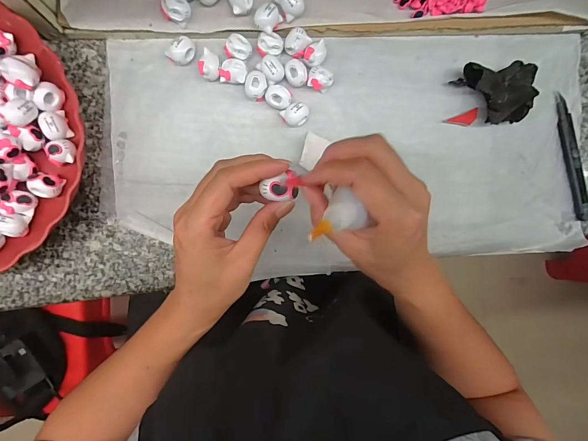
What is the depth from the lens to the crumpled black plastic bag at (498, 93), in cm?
33.5
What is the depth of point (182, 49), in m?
0.294
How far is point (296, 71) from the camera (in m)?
0.308
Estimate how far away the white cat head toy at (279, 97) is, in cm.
31.8
